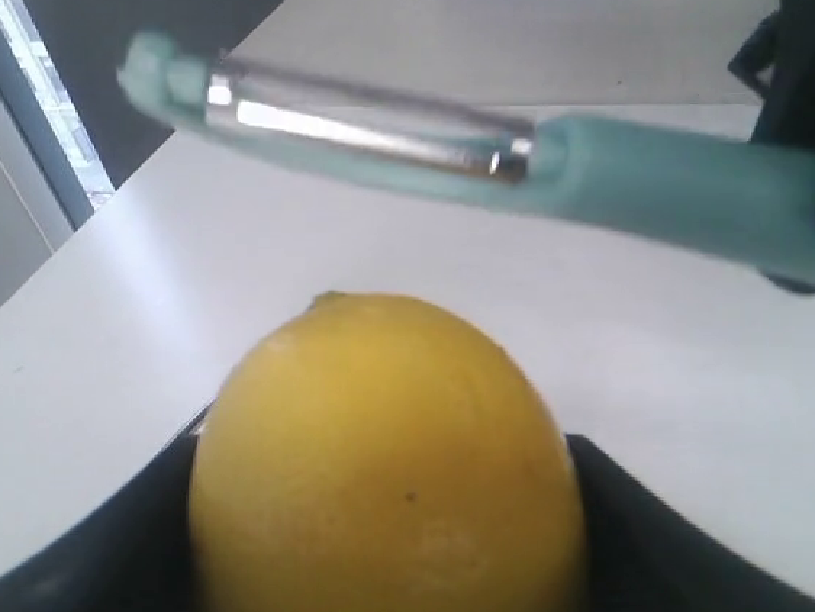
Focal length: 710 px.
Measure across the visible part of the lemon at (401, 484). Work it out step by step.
True span ≈ 5.2 cm
Opposite edges: (192, 484), (576, 484)
Span in pixels = 576 − 192 = 384 px
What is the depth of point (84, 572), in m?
0.076
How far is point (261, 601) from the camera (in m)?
0.084
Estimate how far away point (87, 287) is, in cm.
65.3
